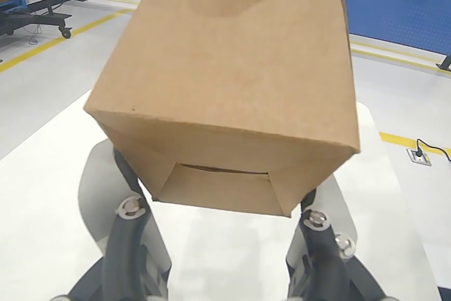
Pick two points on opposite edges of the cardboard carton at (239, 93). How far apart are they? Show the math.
True size: about 8.2 cm
Opposite edges: (100, 75), (355, 108)
Size in pixels = sqrt((355 - 100)^2 + (108 - 75)^2) = 257 px
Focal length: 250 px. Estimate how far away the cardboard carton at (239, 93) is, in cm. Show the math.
Depth = focal length * true size / size in pixels = 250 * 8.2 / 257 = 8.0 cm
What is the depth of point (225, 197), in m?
0.12
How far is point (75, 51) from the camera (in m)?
1.96
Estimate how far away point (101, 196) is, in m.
0.09
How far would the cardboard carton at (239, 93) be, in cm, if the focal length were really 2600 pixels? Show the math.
Depth = focal length * true size / size in pixels = 2600 * 8.2 / 257 = 83.0 cm
